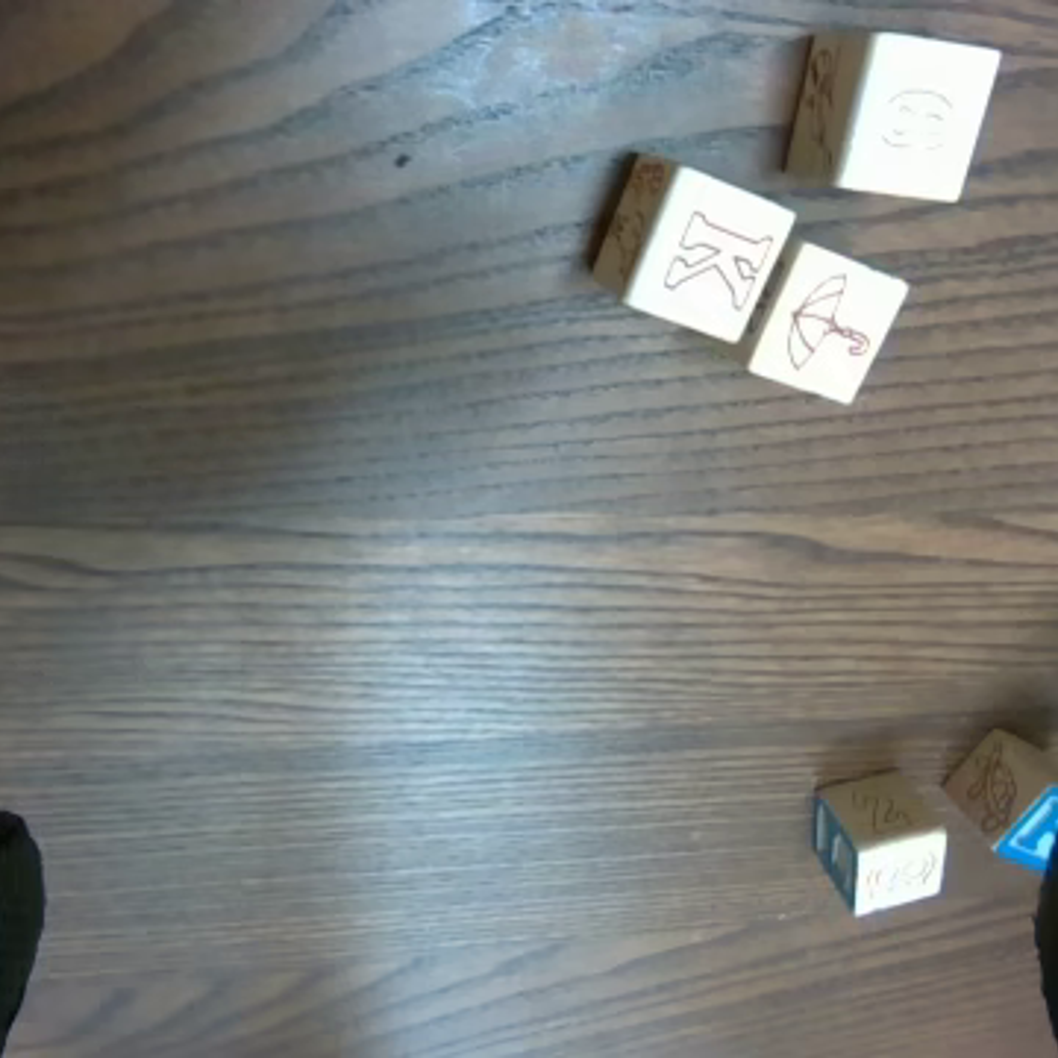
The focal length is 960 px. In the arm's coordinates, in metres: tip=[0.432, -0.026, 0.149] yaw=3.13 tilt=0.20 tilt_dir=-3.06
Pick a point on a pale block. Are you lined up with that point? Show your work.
Pale block: pixel (689, 254)
Spot straight below the gripper: (398, 403)
Error right in the image ~ 0.060 m
Error up in the image ~ 0.040 m
Image right, in the arm's axes = (cos(yaw), sin(yaw)) = (cos(3.13), sin(3.13)) = (-1.000, 0.012)
Image up, in the arm's axes = (-sin(yaw), cos(yaw)) = (-0.012, -1.000)
Move = error right * image right + error up * image up = 0.060 * (-1.000, 0.012) + 0.040 * (-0.012, -1.000) = (-0.060, -0.039) m
Goal = tip + move = (0.432, -0.026) + (-0.060, -0.039) = (0.372, -0.065) m
Distance to move = sqrt((-0.060)**2 + (-0.039)**2) = 0.072 m
Lined up (within 0.02 m)? 0.072 >= 0.02, so no
